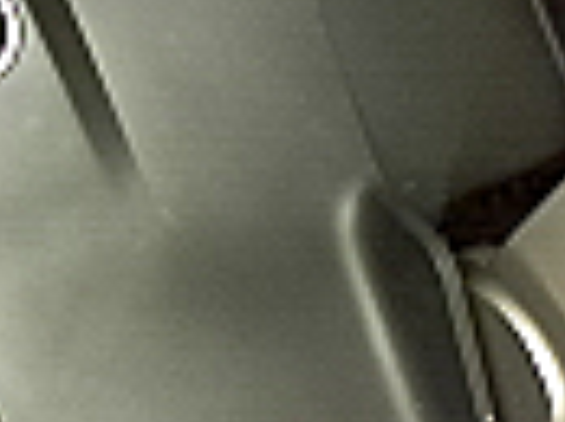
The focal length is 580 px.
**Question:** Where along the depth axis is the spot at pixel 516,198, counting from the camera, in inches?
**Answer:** Approximately 15.0 in.

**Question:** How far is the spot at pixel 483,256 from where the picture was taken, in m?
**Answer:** Approximately 0.298 m.

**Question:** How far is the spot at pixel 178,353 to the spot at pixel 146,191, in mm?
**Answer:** Approximately 81 mm.

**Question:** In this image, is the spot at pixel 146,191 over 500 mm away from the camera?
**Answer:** No.

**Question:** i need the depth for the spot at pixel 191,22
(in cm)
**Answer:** Approximately 30.7 cm.

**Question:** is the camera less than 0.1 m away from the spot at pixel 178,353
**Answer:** No.

